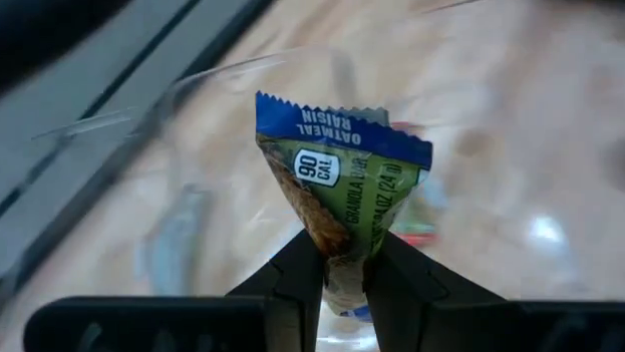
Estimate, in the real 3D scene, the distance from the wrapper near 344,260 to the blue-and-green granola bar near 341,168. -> Measured point to point, the wrapper near 344,260 and the blue-and-green granola bar near 341,168 are 28 mm apart.
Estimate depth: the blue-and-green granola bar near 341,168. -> Relative to the camera, the blue-and-green granola bar near 341,168 sits at a depth of 64 mm.
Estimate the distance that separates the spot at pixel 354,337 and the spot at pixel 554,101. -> Between the spot at pixel 354,337 and the spot at pixel 554,101, the distance is 311 mm.
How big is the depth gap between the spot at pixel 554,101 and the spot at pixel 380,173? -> Measured from the camera, the spot at pixel 554,101 sits behind the spot at pixel 380,173 by 270 mm.
